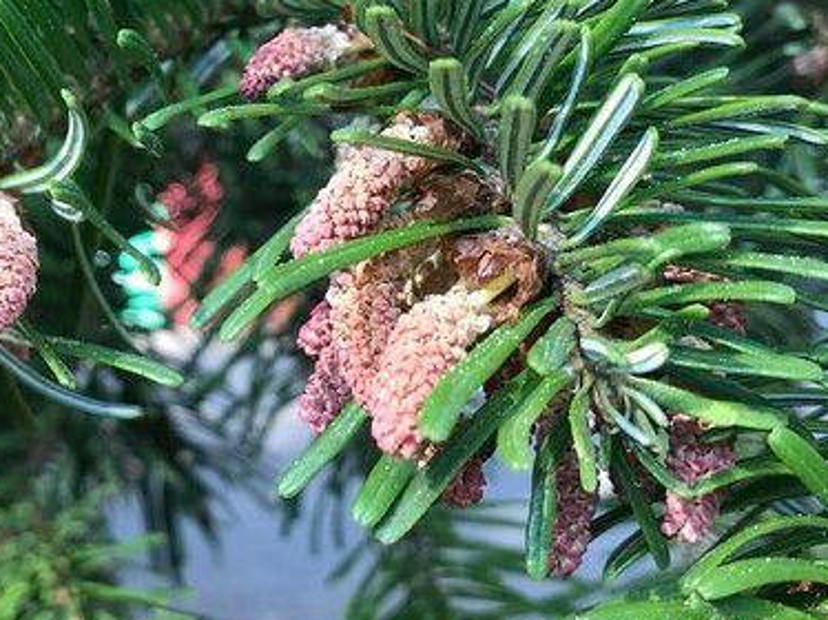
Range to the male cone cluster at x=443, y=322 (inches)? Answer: 7.1 inches
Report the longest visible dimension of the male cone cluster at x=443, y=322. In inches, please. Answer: 1.9 inches
